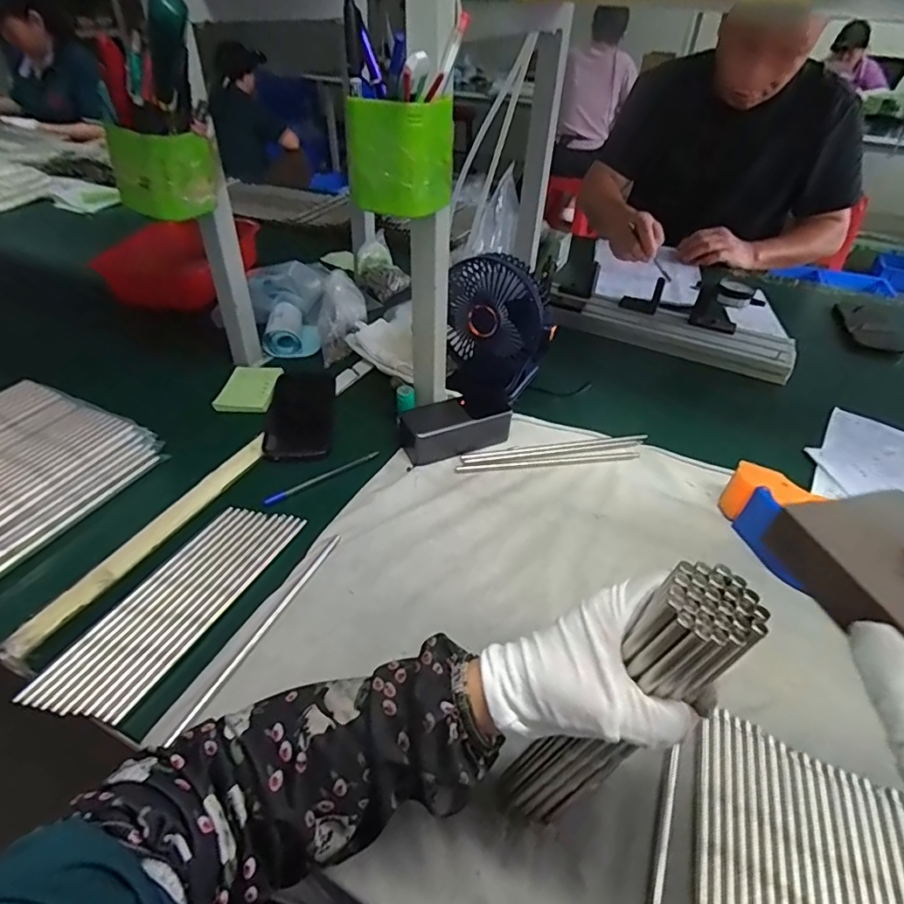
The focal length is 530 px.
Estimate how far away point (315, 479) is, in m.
0.60
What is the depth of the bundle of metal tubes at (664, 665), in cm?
29.9
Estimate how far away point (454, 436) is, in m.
0.62
